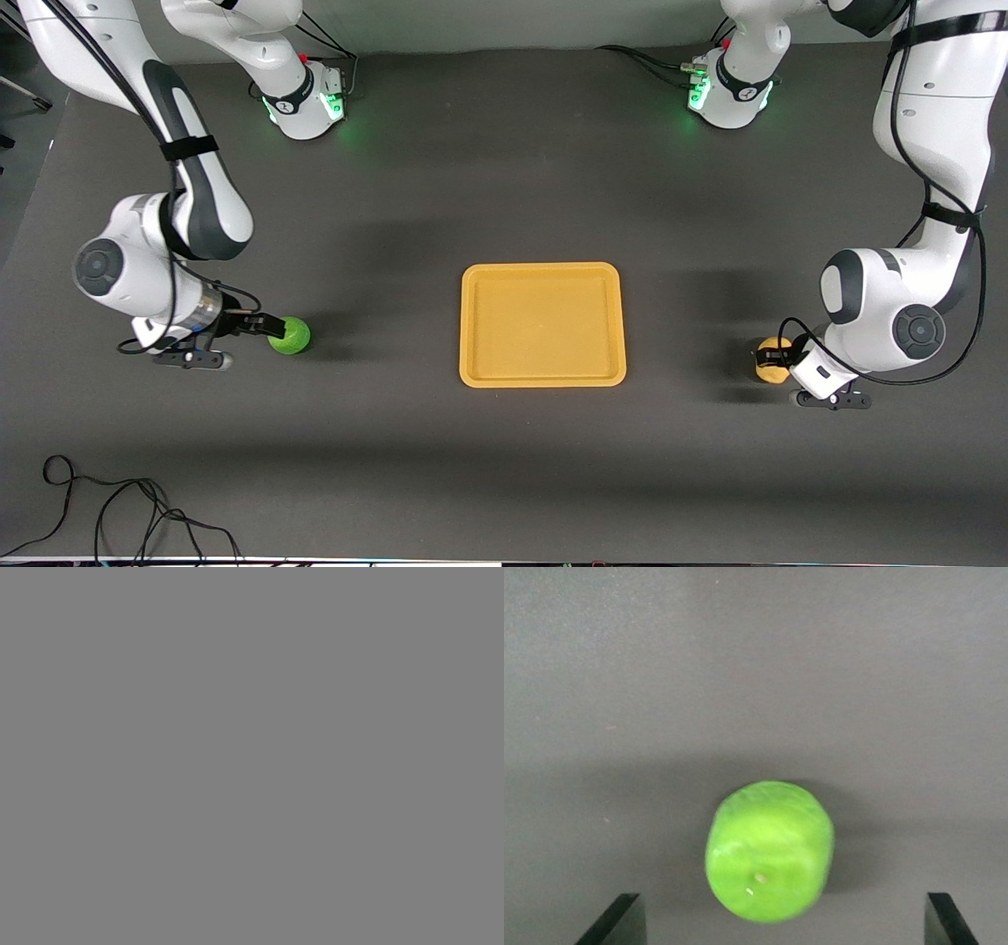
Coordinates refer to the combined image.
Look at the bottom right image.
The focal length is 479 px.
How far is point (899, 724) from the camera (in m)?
0.295
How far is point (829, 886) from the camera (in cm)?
31.4
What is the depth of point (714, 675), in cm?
29.4
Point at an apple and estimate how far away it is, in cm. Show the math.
Location: (770, 851)
Edges: (755, 922), (783, 781)
Size in the image = sqrt((783 - 755)^2 + (922 - 781)^2) = 144 px
Actual size: about 7.4 cm
Distance from the camera = focal length * actual size / size in the image = 479 * 7.4 / 144 = 24.6 cm
